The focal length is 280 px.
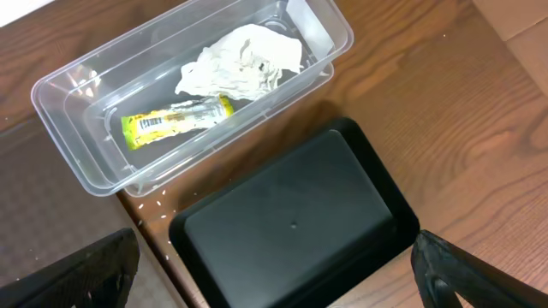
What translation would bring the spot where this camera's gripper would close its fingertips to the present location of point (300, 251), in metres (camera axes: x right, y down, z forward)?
(0.039, 0.097, 0.274)

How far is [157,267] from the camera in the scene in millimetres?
349

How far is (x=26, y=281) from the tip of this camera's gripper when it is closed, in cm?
6.4

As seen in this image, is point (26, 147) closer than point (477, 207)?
Yes

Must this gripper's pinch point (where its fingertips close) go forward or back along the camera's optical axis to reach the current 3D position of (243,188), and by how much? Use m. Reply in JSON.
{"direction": "forward", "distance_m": 0.278}

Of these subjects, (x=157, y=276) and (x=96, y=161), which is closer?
(x=96, y=161)

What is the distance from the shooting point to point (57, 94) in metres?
0.280

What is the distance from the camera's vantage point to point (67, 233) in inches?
13.55

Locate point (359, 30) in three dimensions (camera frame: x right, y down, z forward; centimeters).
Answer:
(13.3, -18.6, 42.0)

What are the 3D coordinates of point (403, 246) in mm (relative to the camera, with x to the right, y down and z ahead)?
(176, 125, 367)

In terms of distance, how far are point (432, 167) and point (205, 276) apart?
1.156 ft

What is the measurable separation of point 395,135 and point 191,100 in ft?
0.954

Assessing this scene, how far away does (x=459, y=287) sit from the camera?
7.2cm

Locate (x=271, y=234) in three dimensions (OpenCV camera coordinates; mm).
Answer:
(-1, 109, 368)

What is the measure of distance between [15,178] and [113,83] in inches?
6.92

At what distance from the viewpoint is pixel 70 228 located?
345mm

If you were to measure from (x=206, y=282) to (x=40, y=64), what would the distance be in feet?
1.195

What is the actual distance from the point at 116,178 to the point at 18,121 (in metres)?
0.163

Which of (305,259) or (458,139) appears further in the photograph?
(458,139)

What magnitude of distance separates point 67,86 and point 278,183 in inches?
10.41

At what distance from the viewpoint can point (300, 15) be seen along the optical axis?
370mm

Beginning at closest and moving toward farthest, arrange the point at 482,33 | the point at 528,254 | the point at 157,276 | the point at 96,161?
the point at 96,161, the point at 157,276, the point at 528,254, the point at 482,33

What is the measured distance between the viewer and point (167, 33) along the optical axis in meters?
0.310

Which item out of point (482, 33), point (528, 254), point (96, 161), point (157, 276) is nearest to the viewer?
point (96, 161)

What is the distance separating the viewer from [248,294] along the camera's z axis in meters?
0.356

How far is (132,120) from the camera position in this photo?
33.4 centimetres

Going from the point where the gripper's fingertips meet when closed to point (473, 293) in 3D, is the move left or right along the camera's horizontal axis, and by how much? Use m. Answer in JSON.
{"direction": "right", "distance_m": 0.050}
